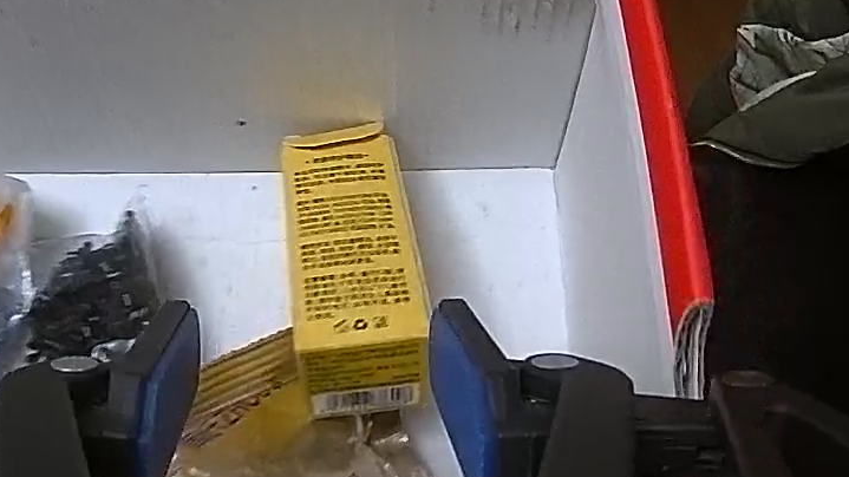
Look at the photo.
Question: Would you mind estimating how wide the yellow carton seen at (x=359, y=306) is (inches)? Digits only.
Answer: 1.2

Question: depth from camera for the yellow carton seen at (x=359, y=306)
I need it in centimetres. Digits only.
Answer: 19.9

